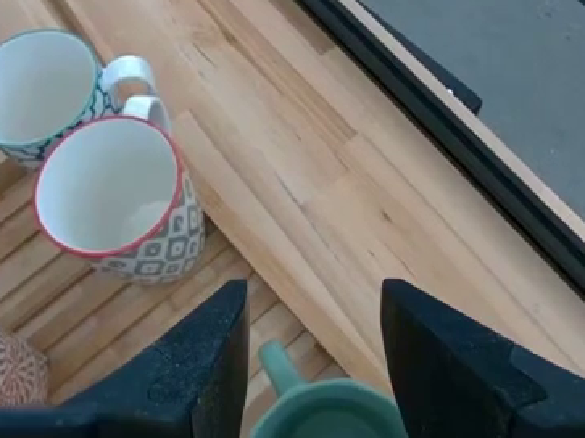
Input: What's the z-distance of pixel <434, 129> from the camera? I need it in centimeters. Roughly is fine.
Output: 39
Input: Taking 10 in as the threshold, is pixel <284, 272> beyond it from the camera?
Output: yes
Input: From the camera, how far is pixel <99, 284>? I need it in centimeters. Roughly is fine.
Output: 37
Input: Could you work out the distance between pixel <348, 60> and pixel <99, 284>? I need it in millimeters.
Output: 265
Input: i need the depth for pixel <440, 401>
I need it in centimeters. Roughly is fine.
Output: 8
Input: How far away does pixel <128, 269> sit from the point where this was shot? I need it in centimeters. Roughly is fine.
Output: 30
